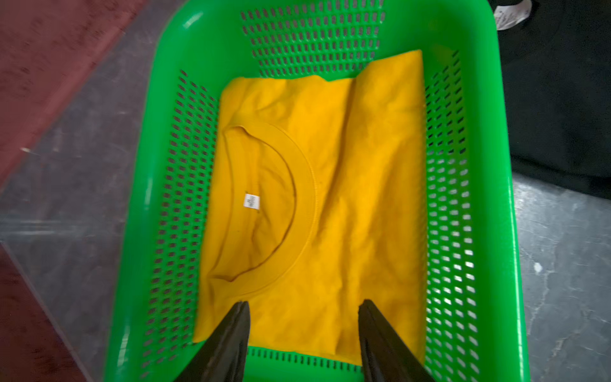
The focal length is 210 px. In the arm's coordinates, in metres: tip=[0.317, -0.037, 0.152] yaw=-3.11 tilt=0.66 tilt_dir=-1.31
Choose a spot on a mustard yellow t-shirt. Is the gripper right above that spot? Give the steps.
Mustard yellow t-shirt: pixel (321, 145)
Where the gripper would land: (324, 266)
Offset right in the picture ≈ -0.002 m
Offset up in the picture ≈ 0.117 m
Picture right, in the arm's axes = (cos(yaw), sin(yaw)) = (cos(-3.11), sin(-3.11)) = (-1.000, -0.032)
Picture up, in the arm's axes = (-sin(yaw), cos(yaw)) = (0.032, -1.000)
Move = offset right * picture right + offset up * picture up = -0.002 * (-1.000, -0.032) + 0.117 * (0.032, -1.000) = (0.006, -0.117) m
Target = tip + move = (0.317, -0.037) + (0.006, -0.117) = (0.323, -0.154) m
Length of the move = sqrt(0.006^2 + (-0.117)^2) = 0.117 m
Lined up (within 0.02 m)? 0.117 >= 0.02, so no
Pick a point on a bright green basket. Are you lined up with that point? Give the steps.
Bright green basket: pixel (223, 40)
Where the gripper would land: (324, 266)
Offset right in the picture ≈ -0.097 m
Offset up in the picture ≈ 0.214 m
Picture right, in the arm's axes = (cos(yaw), sin(yaw)) = (cos(-3.11), sin(-3.11)) = (-1.000, -0.032)
Picture up, in the arm's axes = (-sin(yaw), cos(yaw)) = (0.032, -1.000)
Move = offset right * picture right + offset up * picture up = -0.097 * (-1.000, -0.032) + 0.214 * (0.032, -1.000) = (0.104, -0.211) m
Target = tip + move = (0.317, -0.037) + (0.104, -0.211) = (0.421, -0.248) m
Length of the move = sqrt(0.104^2 + (-0.211)^2) = 0.235 m
Lined up (within 0.02 m)? 0.235 >= 0.02, so no
